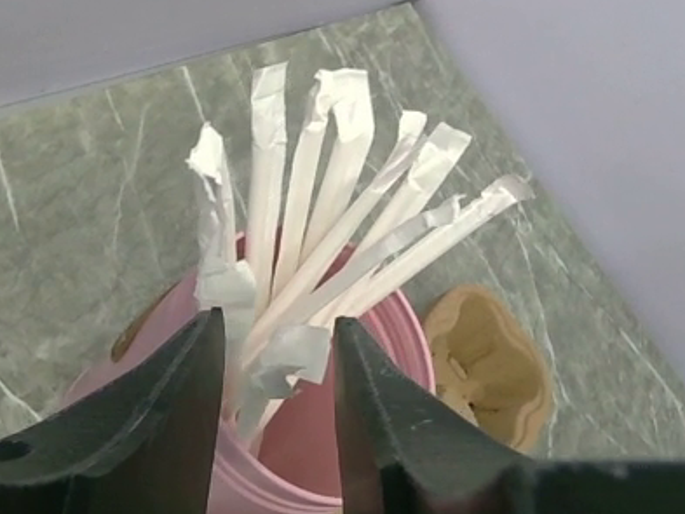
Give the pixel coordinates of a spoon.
I don't see a spoon.
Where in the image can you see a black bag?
I don't see the black bag anywhere in the frame.
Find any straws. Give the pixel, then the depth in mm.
(x=323, y=211), 241mm
